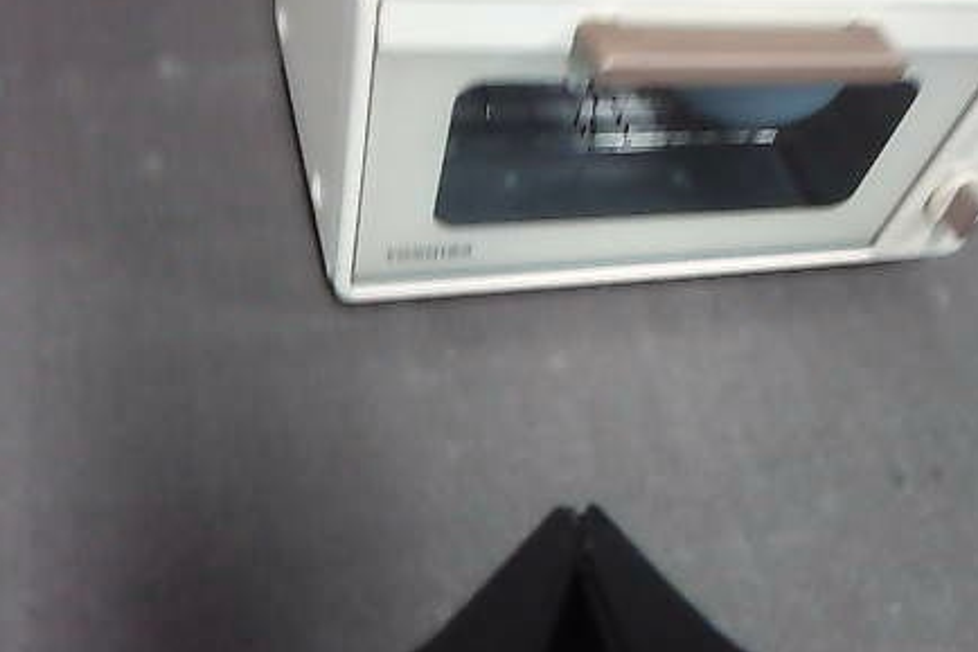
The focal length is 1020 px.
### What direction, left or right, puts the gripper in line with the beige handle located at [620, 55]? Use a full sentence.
Measured against the claw, the beige handle lies right.

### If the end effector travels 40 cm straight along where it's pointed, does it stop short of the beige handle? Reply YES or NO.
NO

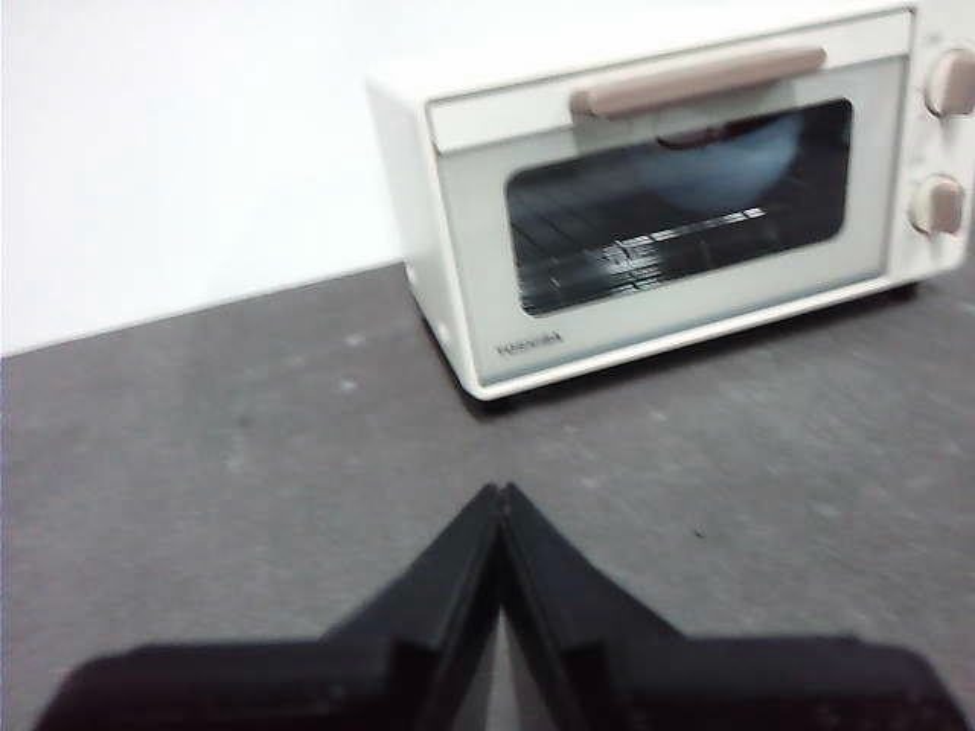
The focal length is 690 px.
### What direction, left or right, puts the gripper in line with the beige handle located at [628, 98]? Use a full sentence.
Measured against the claw, the beige handle lies right.

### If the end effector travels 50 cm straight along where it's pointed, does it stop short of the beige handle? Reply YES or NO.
NO

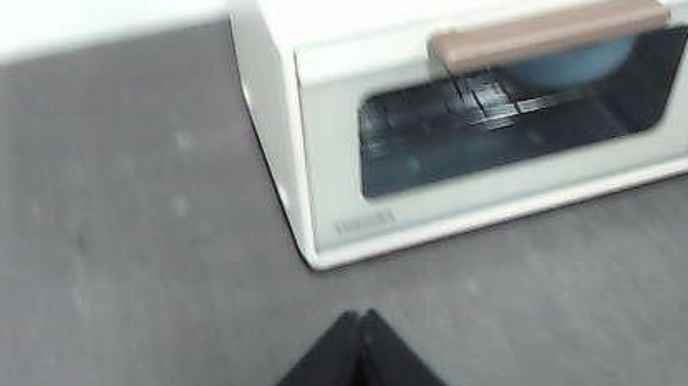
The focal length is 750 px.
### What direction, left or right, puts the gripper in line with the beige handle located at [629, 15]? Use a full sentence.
Measured against the claw, the beige handle lies right.

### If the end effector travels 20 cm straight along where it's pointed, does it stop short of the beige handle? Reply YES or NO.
YES

